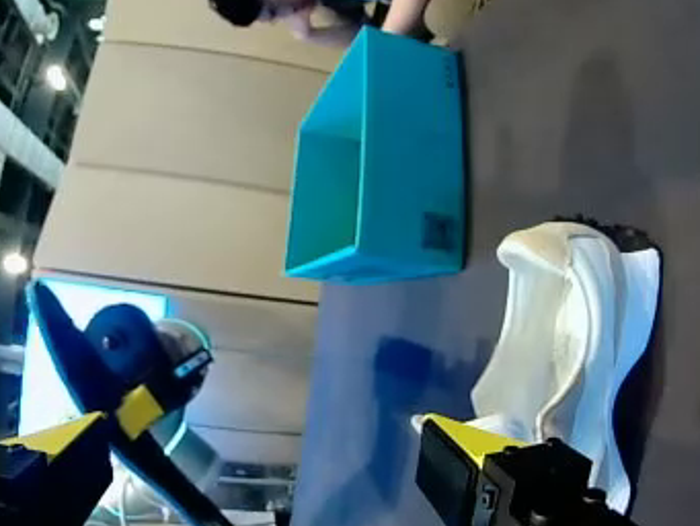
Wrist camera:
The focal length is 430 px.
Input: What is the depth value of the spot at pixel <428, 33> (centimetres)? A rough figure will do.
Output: Approximately 100 cm.
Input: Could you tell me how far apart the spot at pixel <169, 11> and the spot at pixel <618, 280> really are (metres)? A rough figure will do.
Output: roughly 2.69 m
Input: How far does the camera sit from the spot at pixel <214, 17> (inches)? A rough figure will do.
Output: Estimated at 87 in.
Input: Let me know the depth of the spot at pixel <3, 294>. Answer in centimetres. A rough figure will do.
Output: Close to 455 cm.
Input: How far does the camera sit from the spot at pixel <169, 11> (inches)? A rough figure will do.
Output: Estimated at 83 in.
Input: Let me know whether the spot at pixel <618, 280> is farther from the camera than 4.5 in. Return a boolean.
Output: True
